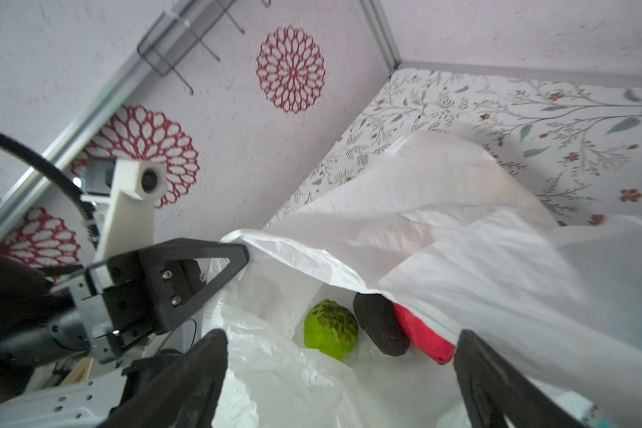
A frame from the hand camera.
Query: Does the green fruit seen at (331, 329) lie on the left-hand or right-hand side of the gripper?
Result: left
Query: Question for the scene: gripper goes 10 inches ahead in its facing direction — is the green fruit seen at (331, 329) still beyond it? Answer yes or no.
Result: no
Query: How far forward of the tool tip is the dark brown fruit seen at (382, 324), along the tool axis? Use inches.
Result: 5.5
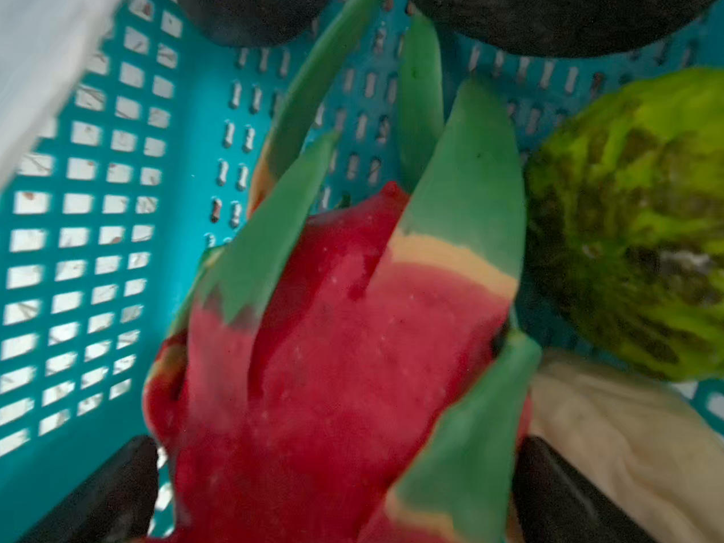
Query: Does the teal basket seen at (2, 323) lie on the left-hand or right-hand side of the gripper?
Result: left
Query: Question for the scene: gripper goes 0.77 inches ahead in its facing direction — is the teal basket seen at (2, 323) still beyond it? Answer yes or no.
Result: yes
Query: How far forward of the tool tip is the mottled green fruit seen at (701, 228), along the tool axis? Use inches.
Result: 0.4
